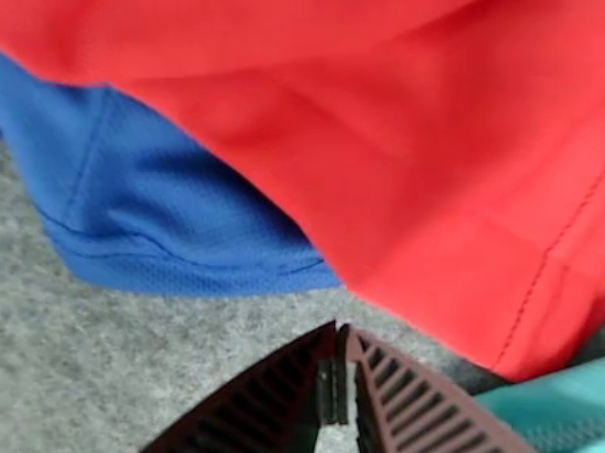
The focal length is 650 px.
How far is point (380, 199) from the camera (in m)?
0.140
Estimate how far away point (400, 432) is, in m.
0.099
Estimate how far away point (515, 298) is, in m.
0.155
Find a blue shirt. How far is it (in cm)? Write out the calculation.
Location: (156, 218)
Endpoints: (60, 255), (141, 106)
Size in the image = √((141 − 60)² + (255 − 106)²) = 170 px
Physical size ≈ 3.7 cm
Distance = focal length × physical size ÷ size in the image = 650 × 3.7 ÷ 170 = 14.1 cm
